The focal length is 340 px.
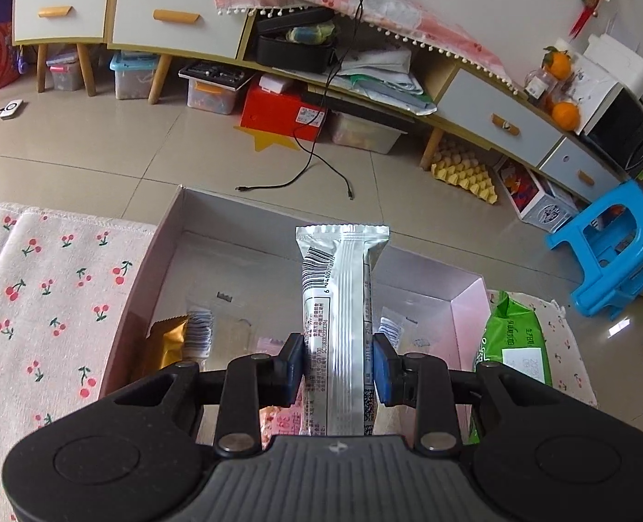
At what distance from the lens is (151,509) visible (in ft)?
0.126

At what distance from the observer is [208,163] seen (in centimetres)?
77.4

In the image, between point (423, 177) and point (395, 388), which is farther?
point (423, 177)

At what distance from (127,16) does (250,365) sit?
0.933 meters

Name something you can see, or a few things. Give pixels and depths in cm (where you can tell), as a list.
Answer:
- red box (283, 111): 85.9 cm
- cherry-print cloth (40, 299)
- long silver snack packet (339, 299): 13.5 cm
- open pink box (132, 299): 15.6 cm
- blue plastic stool (614, 258)
- gold packet (166, 345): 16.3 cm

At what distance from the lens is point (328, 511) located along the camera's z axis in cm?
4.3

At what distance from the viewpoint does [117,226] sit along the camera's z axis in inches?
8.85

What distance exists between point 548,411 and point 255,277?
207 mm

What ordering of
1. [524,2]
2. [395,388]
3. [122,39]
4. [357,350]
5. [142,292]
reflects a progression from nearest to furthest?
[395,388] → [357,350] → [142,292] → [122,39] → [524,2]

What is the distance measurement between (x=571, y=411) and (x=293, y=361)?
0.088 metres

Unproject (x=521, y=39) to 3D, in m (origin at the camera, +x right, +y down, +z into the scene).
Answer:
(0.688, -0.779, 0.855)

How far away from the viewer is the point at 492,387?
0.258ft

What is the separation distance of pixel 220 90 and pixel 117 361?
86.9 cm

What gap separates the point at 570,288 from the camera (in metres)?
1.030

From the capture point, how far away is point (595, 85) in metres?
0.742

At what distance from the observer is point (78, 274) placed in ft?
0.633

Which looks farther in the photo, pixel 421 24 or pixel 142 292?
pixel 421 24

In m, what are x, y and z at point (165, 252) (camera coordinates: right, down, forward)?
(-0.099, -0.005, 0.202)
